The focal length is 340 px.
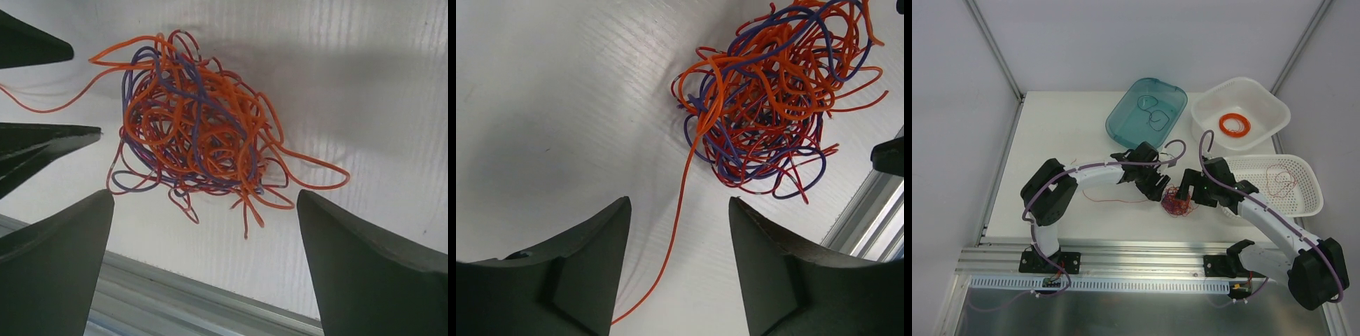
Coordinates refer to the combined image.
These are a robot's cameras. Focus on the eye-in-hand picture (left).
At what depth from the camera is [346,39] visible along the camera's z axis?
16.9cm

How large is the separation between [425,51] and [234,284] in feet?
0.635

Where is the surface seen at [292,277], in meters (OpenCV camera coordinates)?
(0.046, 0.075, 0.236)

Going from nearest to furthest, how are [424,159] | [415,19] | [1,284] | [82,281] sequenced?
[1,284]
[82,281]
[415,19]
[424,159]

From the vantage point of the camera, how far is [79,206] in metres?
0.117

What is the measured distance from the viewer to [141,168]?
251mm

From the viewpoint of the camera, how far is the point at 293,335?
0.258 m

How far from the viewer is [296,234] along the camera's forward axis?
222 millimetres

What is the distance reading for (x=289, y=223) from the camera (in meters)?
0.220

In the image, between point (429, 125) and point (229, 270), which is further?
point (229, 270)

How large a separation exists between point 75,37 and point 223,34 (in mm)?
111

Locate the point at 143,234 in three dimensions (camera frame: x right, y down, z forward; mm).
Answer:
(-66, 55, 278)

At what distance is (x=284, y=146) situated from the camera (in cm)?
20.2

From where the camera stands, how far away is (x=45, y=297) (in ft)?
0.287

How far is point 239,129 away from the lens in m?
0.166

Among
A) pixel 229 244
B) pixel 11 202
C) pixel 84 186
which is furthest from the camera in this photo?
pixel 11 202

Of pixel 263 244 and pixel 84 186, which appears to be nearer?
pixel 263 244

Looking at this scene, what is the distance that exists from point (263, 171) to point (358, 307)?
120mm

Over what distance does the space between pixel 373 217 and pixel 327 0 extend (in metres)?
0.119

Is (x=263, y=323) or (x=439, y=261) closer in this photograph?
(x=439, y=261)

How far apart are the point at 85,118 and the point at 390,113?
0.206 meters

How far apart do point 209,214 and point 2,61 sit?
0.161 metres

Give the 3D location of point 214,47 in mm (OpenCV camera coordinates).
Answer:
(-5, -69, 195)
